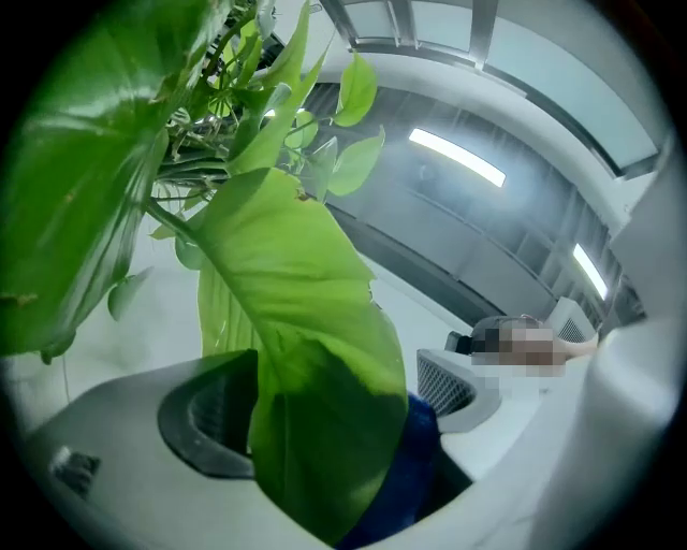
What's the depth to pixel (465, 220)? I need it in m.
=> 1.5 m.
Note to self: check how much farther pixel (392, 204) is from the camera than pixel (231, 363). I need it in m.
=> 1.7 m.
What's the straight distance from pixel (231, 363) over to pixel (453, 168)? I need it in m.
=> 2.3 m.
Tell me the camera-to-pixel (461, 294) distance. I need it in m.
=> 1.7 m.
